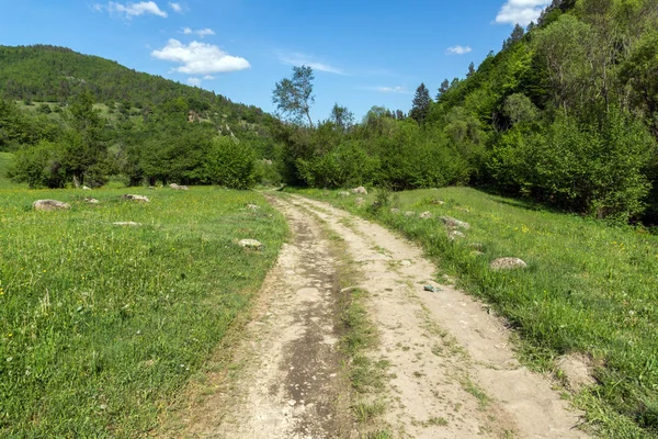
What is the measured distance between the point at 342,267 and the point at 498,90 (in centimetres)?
8405

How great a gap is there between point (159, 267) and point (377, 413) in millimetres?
6186

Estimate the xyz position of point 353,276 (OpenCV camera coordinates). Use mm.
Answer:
(681, 1559, 9695)

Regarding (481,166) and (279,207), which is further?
(481,166)

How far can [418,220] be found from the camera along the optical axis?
15.9m

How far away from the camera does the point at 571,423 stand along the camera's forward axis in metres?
4.14

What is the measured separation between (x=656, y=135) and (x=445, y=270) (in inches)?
1305

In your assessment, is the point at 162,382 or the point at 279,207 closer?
the point at 162,382

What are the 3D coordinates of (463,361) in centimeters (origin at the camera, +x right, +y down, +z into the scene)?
(211, 223, 551)

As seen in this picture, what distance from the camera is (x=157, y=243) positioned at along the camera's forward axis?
9.84 m

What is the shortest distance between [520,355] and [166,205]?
67.3 feet

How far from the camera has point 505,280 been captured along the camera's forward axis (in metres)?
8.20

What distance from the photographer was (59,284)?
257 inches

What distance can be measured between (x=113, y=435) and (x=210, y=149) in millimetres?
66263

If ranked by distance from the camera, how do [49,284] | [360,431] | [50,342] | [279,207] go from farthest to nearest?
[279,207]
[49,284]
[50,342]
[360,431]

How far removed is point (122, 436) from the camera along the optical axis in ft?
12.1

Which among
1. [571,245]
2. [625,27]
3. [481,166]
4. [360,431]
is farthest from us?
[481,166]

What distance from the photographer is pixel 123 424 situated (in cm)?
382

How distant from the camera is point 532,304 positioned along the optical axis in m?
6.89

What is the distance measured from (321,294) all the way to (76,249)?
5867mm

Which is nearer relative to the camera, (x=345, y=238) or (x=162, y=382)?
(x=162, y=382)

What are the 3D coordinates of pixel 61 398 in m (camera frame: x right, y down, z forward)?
(-2.98, 2.00, 3.92)

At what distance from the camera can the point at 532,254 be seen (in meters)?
10.8
